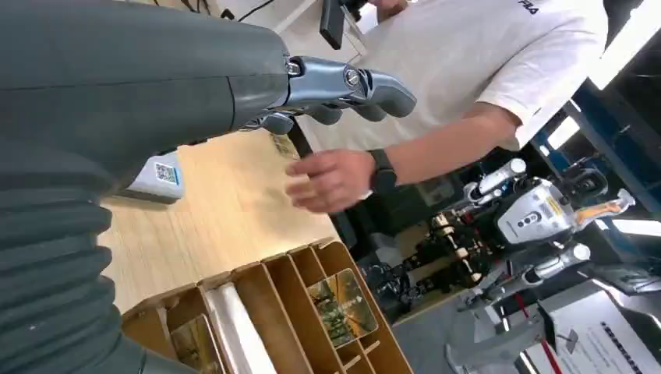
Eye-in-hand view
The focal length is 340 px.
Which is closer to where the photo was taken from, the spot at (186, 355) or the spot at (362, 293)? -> the spot at (186, 355)
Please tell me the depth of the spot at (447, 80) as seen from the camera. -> 0.696 metres
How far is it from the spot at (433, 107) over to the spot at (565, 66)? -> 0.247 metres
